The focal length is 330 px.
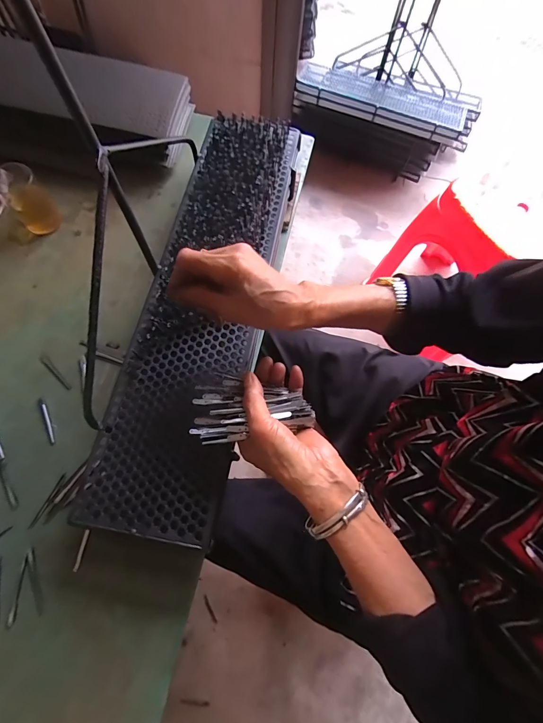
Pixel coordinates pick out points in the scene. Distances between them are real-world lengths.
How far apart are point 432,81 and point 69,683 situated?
6.497ft

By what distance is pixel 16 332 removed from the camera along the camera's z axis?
1.542ft

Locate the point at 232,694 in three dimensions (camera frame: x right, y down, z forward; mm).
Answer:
(-94, 789, 788)

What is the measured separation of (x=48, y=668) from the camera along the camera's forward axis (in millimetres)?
343

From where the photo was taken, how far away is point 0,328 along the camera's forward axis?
470mm

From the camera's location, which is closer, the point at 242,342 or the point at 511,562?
the point at 511,562

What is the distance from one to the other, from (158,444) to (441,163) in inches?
73.22

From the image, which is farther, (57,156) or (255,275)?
(57,156)

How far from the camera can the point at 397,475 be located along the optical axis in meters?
0.36

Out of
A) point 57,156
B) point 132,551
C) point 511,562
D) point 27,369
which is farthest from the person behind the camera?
point 57,156

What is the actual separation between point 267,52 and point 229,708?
6.970 feet

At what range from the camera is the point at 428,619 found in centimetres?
25.4

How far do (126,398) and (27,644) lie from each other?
271 mm

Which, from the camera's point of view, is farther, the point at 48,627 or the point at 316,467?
the point at 48,627

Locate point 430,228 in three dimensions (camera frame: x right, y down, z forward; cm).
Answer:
(41.9, -34.9, 87.5)

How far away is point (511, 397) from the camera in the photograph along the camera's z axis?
0.30 m

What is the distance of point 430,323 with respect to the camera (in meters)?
0.34

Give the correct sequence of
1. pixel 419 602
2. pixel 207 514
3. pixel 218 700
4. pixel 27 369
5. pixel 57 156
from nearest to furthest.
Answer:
pixel 419 602, pixel 207 514, pixel 27 369, pixel 57 156, pixel 218 700

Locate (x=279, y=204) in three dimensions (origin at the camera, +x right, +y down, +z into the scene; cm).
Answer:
(1.1, -22.8, 48.4)

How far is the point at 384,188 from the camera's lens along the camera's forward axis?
1.49 m

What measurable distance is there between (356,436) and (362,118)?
4.391 ft

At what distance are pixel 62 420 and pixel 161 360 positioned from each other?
0.521ft

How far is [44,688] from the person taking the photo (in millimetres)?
336
